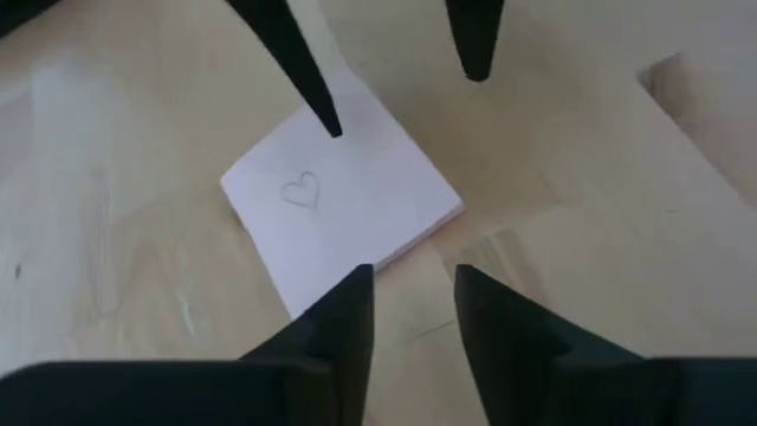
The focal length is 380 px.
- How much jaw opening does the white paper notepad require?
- 72 mm
